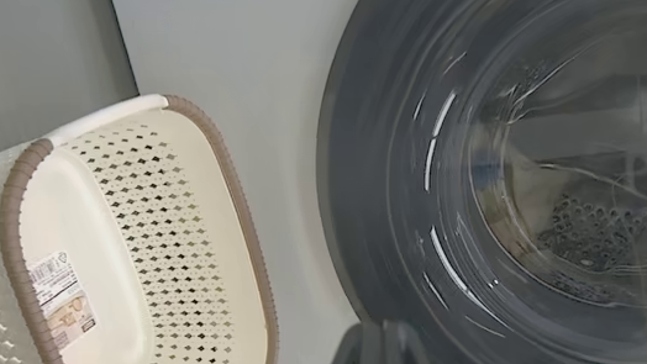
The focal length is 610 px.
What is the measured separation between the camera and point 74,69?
0.568 m

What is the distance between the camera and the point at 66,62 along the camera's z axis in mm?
564

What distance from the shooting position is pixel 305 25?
0.479 m

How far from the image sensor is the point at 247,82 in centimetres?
51.0

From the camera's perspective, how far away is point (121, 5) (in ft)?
1.737

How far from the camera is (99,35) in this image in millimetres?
569
